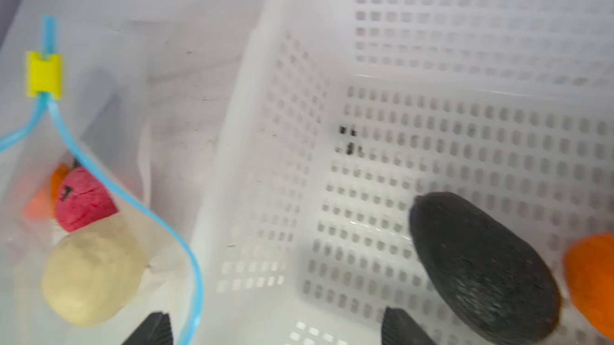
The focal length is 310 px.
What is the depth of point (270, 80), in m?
0.199
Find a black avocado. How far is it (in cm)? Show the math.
Location: (492, 279)
Endpoints: (449, 307), (510, 231)
Size in the image = √((510 - 449)² + (307 - 231)²) = 97 px
Actual size ≈ 5.4 cm
Distance = focal length · actual size / size in the image = 310 · 5.4 / 97 = 17.3 cm
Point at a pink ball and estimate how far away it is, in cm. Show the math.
Location: (86, 205)
Endpoints: (54, 211), (103, 186)
Size in the image = √((103 - 54)² + (211 - 186)²) = 55 px
Actual size ≈ 4.6 cm
Distance = focal length · actual size / size in the image = 310 · 4.6 / 55 = 25.9 cm
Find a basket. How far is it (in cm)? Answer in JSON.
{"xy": [501, 68], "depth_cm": 22.6}
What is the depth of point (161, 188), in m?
0.322
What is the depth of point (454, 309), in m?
0.184
